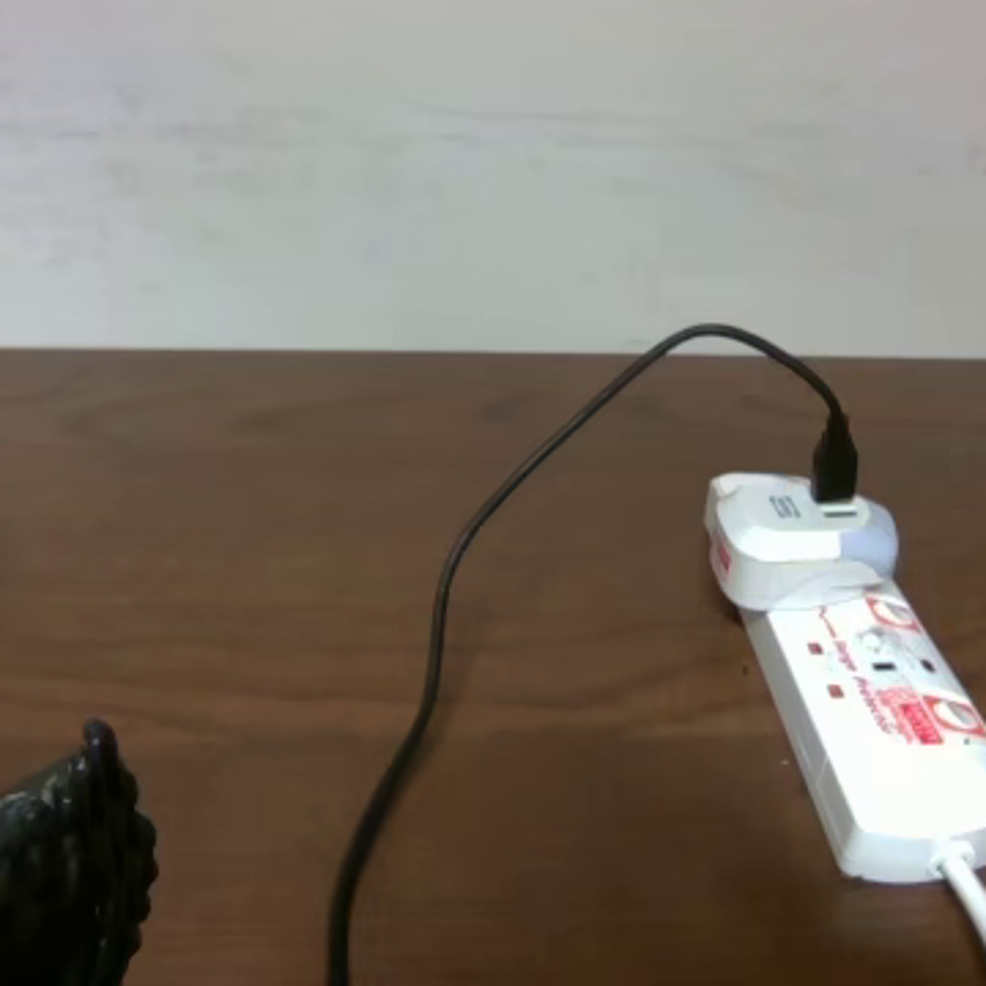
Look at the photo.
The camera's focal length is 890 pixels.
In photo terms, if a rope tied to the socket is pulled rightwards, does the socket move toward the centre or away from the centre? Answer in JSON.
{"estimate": "away from the centre"}

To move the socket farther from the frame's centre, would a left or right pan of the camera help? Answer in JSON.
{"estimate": "left"}

